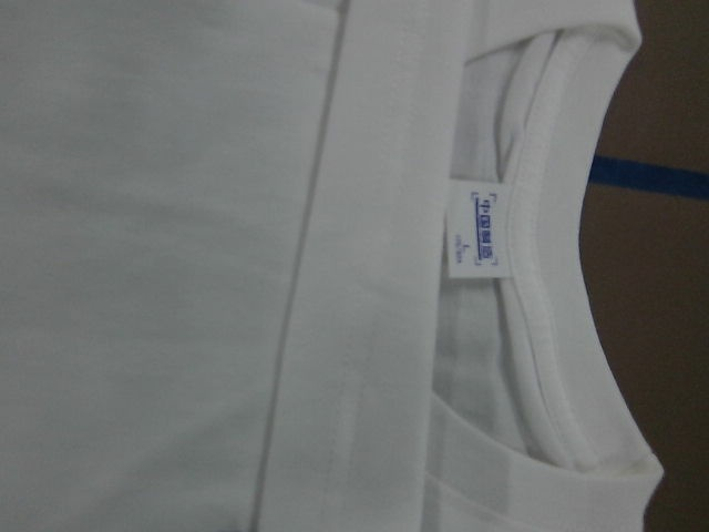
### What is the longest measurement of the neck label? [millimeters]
30 millimeters

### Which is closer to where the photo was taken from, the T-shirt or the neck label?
The T-shirt

